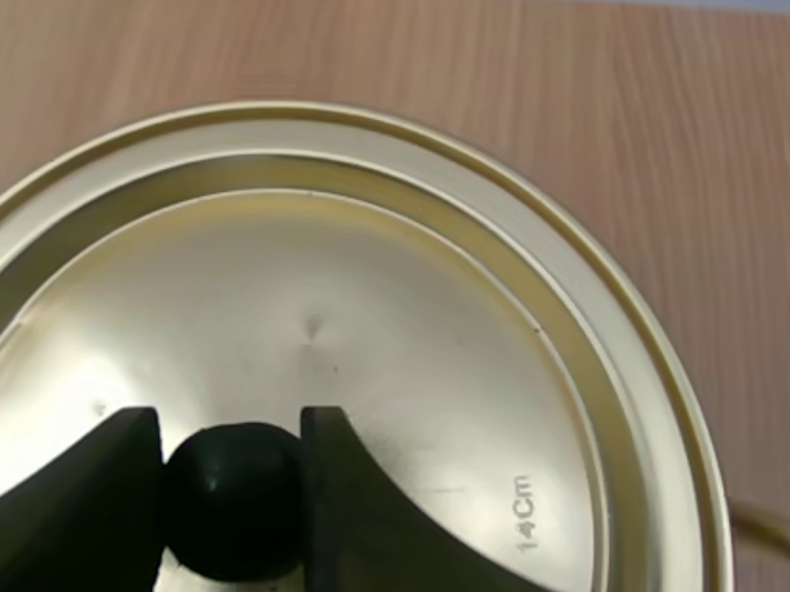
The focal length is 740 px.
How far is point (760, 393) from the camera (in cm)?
22.2
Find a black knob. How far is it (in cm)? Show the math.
Pixel: (231, 482)
Endpoints: (232, 425), (232, 581)
Span in pixels = 581 − 425 = 156 px
Actual span ≈ 2.5 cm
Distance = focal length × actual span / span in pixels = 740 × 2.5 / 156 = 11.9 cm
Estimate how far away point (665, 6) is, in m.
0.272
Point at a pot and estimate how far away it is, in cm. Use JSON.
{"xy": [235, 261], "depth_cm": 15.4}
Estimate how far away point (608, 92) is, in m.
0.261
